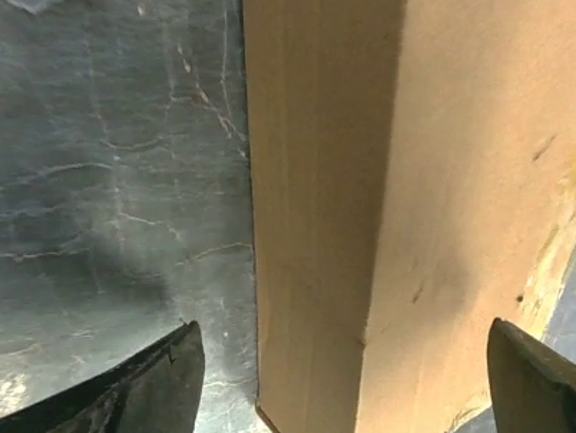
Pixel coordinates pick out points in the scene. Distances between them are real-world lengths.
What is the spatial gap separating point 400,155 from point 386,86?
1.3 centimetres

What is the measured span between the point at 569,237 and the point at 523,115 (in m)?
0.066

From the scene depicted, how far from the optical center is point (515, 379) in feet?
0.381

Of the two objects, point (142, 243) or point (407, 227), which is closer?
point (407, 227)

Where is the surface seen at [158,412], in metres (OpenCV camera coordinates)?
(-0.026, 0.039, 0.113)

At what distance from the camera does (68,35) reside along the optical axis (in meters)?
0.112

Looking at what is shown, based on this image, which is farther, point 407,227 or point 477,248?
point 477,248

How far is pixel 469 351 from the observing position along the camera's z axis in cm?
16.3

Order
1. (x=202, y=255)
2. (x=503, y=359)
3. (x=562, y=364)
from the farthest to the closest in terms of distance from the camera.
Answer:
1. (x=202, y=255)
2. (x=503, y=359)
3. (x=562, y=364)

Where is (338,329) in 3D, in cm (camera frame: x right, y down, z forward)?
(1.2, 2.7, 13.4)

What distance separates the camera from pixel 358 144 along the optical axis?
0.350 ft

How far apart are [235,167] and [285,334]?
5.0 cm

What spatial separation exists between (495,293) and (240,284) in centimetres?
7.4

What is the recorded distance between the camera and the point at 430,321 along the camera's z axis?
140 mm

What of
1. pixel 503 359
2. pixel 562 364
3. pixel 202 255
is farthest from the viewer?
pixel 202 255

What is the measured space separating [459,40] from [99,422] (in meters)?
0.086

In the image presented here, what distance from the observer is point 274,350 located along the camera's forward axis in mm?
172

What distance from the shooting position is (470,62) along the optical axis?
10.2cm

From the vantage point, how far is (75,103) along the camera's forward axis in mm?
118

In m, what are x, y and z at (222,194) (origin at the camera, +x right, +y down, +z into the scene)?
(-0.016, -0.005, 0.148)

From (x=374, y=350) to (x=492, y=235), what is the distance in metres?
0.042

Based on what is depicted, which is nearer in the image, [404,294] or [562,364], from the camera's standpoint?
[562,364]

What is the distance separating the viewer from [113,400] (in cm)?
9.5
